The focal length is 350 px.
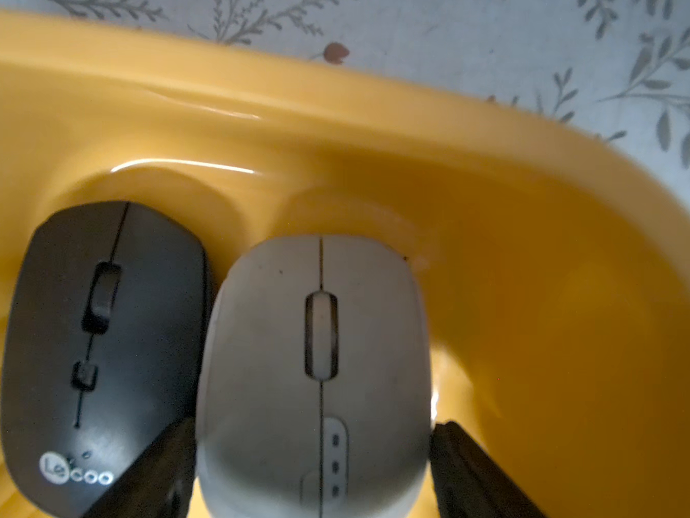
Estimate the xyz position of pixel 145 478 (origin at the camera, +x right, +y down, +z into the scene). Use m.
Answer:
(-0.042, 0.043, 0.071)

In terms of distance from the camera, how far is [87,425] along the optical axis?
9.0 centimetres

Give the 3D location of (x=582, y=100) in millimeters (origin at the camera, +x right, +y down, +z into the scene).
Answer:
(72, -46, 111)

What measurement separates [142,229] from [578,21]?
139 mm

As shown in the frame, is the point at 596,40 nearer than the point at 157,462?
No

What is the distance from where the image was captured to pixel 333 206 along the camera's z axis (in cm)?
10.5

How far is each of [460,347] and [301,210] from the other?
65 millimetres

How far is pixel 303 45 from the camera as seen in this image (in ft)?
0.335

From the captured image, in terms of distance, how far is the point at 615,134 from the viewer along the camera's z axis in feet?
0.373

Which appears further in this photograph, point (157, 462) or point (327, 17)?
point (327, 17)

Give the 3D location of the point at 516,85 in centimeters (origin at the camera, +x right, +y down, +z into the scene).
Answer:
(5.2, -5.0, 10.9)

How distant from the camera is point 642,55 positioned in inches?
4.30

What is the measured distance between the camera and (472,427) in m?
0.116

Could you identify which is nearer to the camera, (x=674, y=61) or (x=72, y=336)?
(x=72, y=336)

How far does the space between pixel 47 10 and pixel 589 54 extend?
165 mm

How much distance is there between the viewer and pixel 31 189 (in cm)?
8.9

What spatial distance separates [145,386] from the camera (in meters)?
0.091

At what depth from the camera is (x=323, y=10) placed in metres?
0.100

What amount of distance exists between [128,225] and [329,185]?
5.8 cm

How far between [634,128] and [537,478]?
0.328 ft
